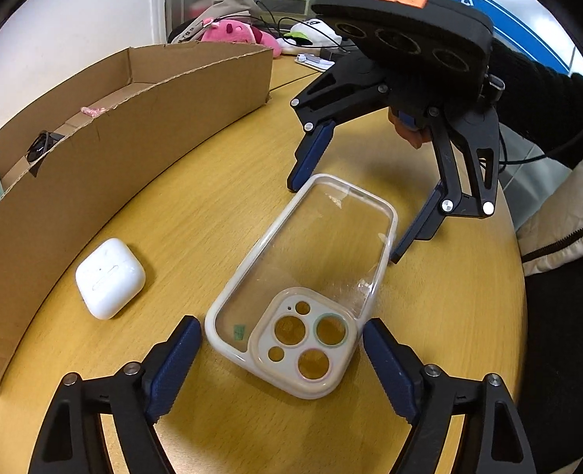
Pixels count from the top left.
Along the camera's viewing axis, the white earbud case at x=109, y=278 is 10.6 cm out.
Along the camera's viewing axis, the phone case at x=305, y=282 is 14.3 cm out.
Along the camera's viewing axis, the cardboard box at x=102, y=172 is 11.4 cm out.
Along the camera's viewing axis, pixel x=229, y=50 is 23.6 cm out.
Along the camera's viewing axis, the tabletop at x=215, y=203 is 17.2 cm out.
